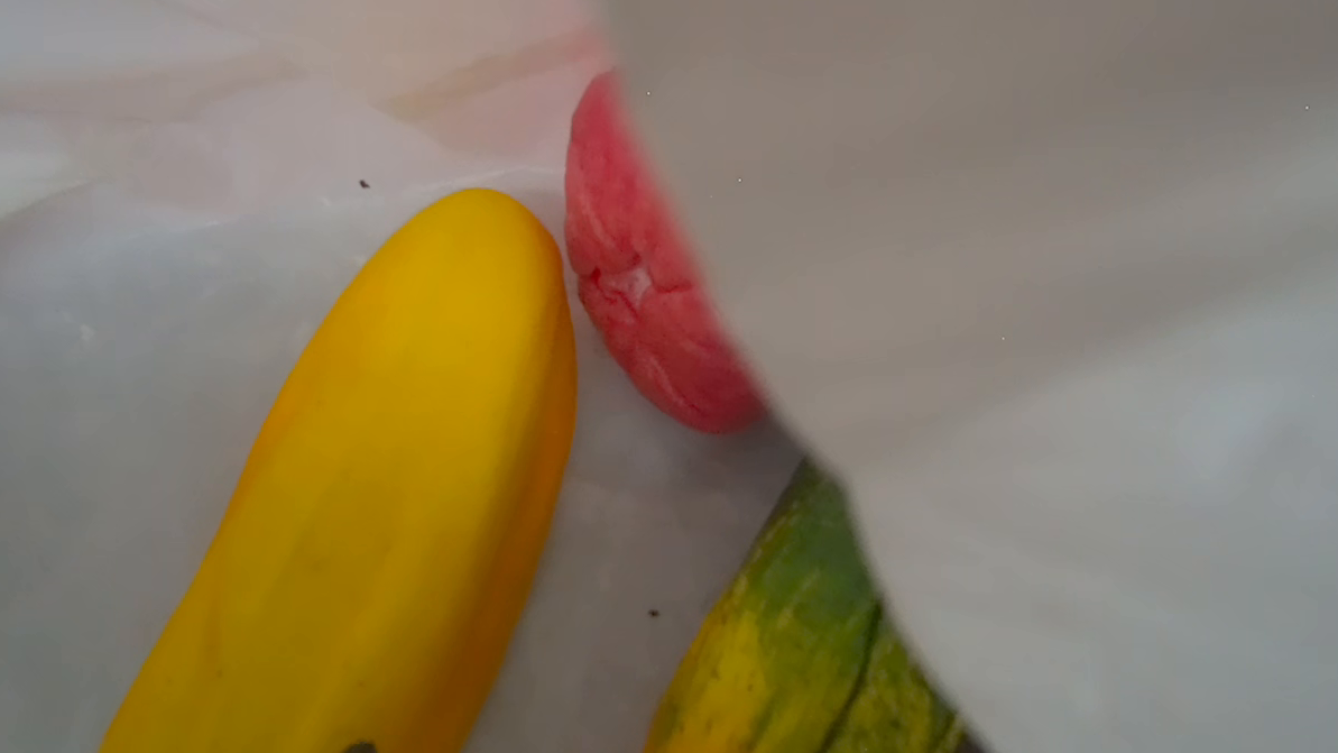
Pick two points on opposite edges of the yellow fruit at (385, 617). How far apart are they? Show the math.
Actual span ≈ 5.2 cm
Edge pixels: (218, 533), (497, 674)
Span in the image = sqrt((497 - 218)^2 + (674 - 533)^2) = 313 px
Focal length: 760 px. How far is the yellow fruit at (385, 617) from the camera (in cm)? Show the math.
Depth = focal length * actual span / span in the image = 760 * 5.2 / 313 = 12.6 cm
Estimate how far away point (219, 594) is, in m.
0.120
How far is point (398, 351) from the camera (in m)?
0.133
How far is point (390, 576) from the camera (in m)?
0.120
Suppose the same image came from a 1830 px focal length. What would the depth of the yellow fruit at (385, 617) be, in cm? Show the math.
Depth = focal length * actual span / span in the image = 1830 * 5.2 / 313 = 30.4 cm
